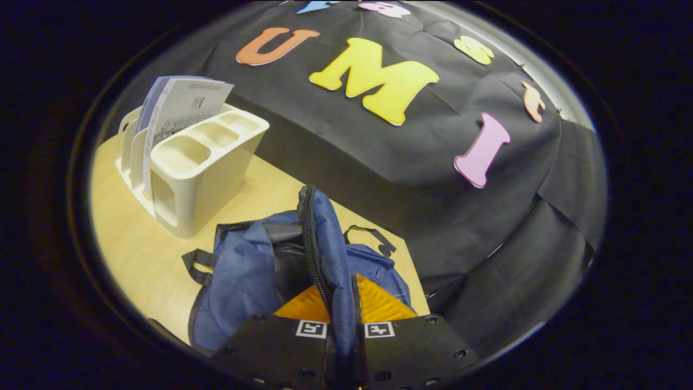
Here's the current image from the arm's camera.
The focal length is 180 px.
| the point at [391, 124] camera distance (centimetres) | 47 |
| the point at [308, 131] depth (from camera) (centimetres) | 49 |
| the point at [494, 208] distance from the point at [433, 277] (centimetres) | 44 |
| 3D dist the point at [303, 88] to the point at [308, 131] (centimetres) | 18 |
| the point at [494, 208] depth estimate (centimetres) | 51 |
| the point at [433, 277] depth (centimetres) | 69 |
